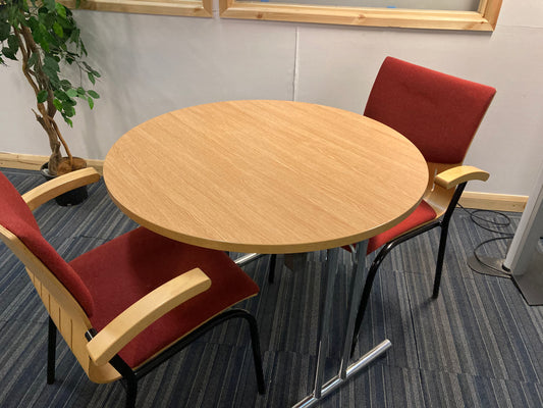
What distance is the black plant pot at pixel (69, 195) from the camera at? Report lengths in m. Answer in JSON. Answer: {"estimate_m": 2.69}
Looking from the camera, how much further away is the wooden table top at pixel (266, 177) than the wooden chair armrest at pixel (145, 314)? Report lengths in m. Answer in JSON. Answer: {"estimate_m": 0.27}
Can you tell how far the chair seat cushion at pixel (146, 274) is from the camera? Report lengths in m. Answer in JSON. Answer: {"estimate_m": 1.69}
